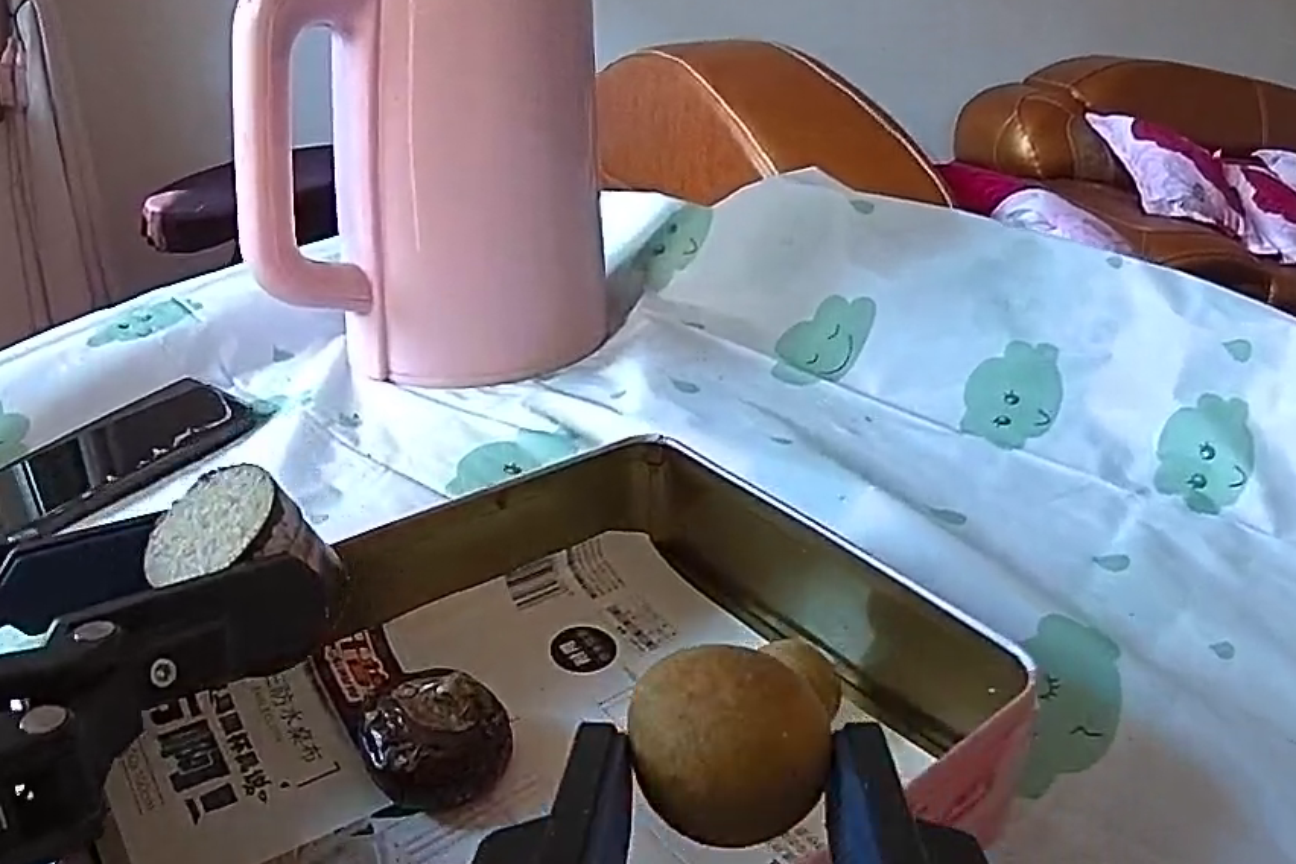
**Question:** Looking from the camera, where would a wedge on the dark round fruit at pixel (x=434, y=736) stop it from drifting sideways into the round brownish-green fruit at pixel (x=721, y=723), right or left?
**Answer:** right

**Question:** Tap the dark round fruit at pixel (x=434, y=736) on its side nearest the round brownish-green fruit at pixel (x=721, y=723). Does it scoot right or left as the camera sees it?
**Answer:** left

